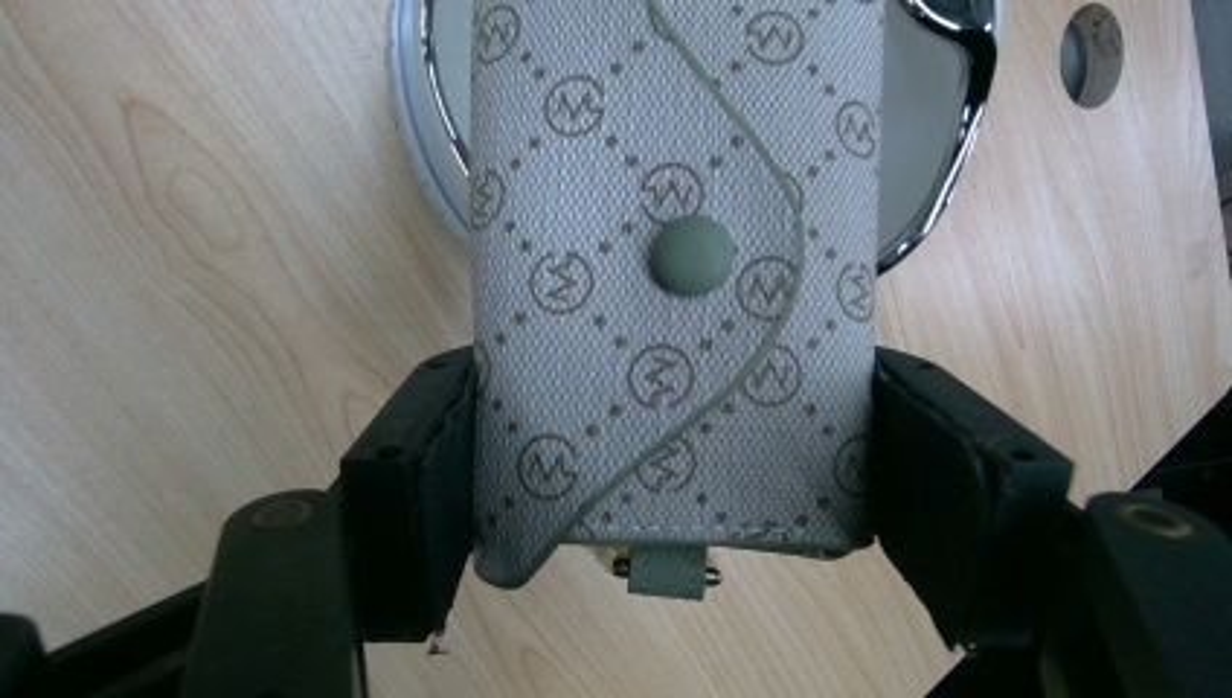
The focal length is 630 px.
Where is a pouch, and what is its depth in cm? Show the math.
Pixel: (675, 263)
Edges: (475, 293), (873, 293)
Size in the image = 873 − 475 = 398 px
Actual size ≈ 5.3 cm
Depth = focal length × actual size ÷ size in the image = 630 × 5.3 ÷ 398 = 8.4 cm
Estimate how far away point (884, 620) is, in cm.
31.2
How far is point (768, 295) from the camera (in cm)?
8.2
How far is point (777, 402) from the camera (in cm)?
8.4
